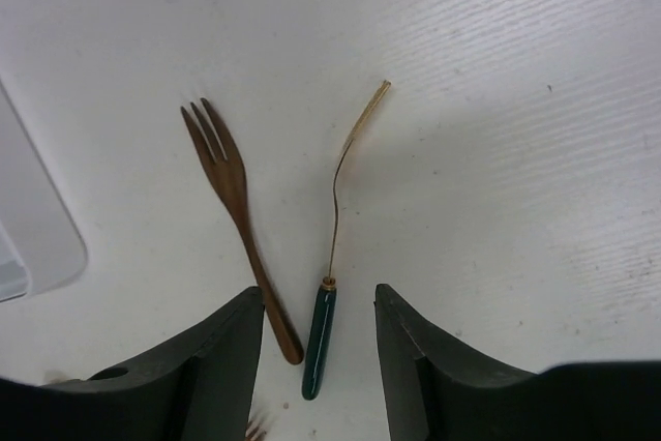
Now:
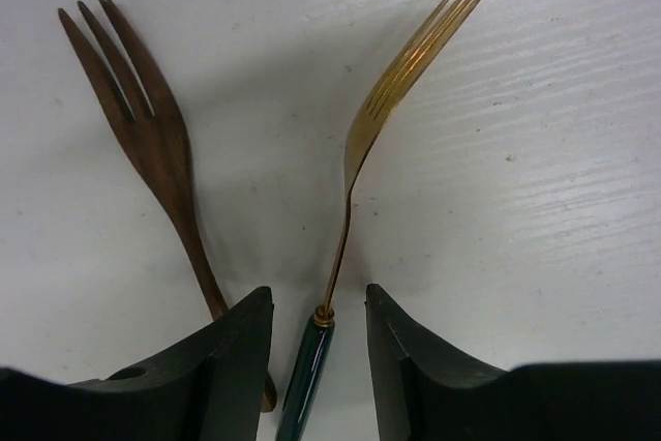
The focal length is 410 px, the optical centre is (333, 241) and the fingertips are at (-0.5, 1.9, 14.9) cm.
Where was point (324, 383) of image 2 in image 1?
[335, 340]
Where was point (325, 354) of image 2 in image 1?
[332, 313]
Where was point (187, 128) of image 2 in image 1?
[245, 167]
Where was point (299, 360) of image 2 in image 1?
[314, 321]
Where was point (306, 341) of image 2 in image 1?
[317, 304]
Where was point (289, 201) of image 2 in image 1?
[305, 208]
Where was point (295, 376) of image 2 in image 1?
[312, 334]
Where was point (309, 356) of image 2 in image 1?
[320, 312]
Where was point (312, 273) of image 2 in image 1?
[322, 255]
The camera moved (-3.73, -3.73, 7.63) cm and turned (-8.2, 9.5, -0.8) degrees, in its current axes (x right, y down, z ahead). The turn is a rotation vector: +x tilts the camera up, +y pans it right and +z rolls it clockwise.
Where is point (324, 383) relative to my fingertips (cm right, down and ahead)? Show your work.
In image 1: (335, 340)
Lens distortion: small
Without the rotation = (335, 340) rotated by (8.2, -9.5, 0.8) degrees = (266, 280)
Parallax in y = 280 - 383 = -103 px
Pixels from centre = 280 - 241 = 39 px
Depth = (focal length * move down - pixels from centre * move ahead) / parallax = (410 * (-3.73) - 39 * 7.63) / (-103) = (-1529.3 - 297.57) / (-103) = -1826.87 / (-103) = 17.7 cm
Right of the camera = (x - centre x) * depth / focal length = (324 - 333) * 17.7 / 410 = -0.4 cm
Down from the camera = (y - centre y) * depth / focal length = (383 - 241) * 17.7 / 410 = 6.1 cm
From the fingertips = (right, down, depth) - fingertips = (-0.4, 6.1, 17.7) - (-0.5, 1.9, 14.9) = (0.1, 4.2, 2.8) cm
Between the fingers? no
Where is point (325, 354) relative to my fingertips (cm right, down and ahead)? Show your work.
In image 1: (332, 313)
Lens distortion: small
Without the rotation = (332, 313) rotated by (8.2, -9.5, 0.8) degrees = (263, 254)
Parallax in y = 254 - 354 = -100 px
Pixels from centre = 254 - 241 = 13 px
Depth = (focal length * move down - pixels from centre * move ahead) / parallax = (410 * (-3.73) - 13 * 7.63) / (-100) = (-1529.3 - 99.19) / (-100) = -1628.49 / (-100) = 16.3 cm
Right of the camera = (x - centre x) * depth / focal length = (325 - 333) * 16.3 / 410 = -0.3 cm
Down from the camera = (y - centre y) * depth / focal length = (354 - 241) * 16.3 / 410 = 4.5 cm
From the fingertips = (right, down, depth) - fingertips = (-0.3, 4.5, 16.3) - (-0.5, 1.9, 14.9) = (0.2, 2.6, 1.4) cm
Between the fingers? no
